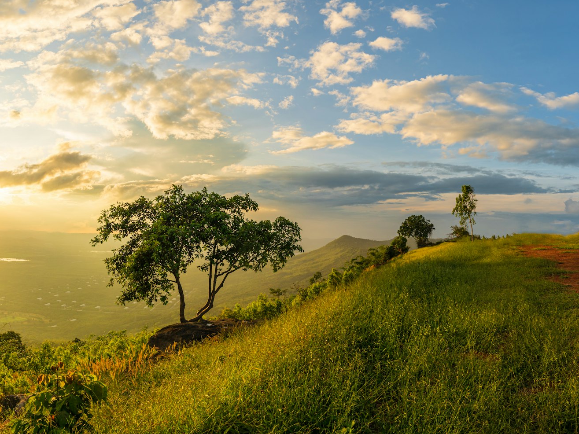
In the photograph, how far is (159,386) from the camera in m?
8.06

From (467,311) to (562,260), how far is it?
16438 mm

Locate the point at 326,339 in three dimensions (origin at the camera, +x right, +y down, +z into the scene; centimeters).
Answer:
(71, 245, 776)

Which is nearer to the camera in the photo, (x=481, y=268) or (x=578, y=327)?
(x=578, y=327)

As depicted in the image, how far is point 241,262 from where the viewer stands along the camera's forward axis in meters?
23.5

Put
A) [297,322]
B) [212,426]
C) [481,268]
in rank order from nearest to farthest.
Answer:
[212,426] → [297,322] → [481,268]

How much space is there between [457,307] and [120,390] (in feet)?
27.4

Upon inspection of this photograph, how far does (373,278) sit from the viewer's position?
16091mm

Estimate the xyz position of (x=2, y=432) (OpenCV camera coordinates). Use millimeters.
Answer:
(-5895, 4432, 7823)

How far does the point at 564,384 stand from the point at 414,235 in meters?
67.1

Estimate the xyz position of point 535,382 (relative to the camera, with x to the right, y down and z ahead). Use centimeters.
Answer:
(394, 267, 638)

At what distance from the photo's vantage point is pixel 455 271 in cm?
1756

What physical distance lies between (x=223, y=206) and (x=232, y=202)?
71 cm

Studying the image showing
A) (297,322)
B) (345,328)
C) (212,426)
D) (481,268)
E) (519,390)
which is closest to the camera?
(212,426)

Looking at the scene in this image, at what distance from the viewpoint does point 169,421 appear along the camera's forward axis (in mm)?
5158

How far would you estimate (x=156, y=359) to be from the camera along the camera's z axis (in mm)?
12476

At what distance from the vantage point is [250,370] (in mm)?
6420

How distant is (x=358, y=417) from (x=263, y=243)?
18561 millimetres

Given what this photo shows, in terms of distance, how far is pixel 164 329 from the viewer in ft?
54.4

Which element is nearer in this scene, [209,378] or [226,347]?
[209,378]

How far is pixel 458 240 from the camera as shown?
55.5 m

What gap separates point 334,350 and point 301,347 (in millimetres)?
607

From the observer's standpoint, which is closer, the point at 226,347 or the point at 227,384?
the point at 227,384
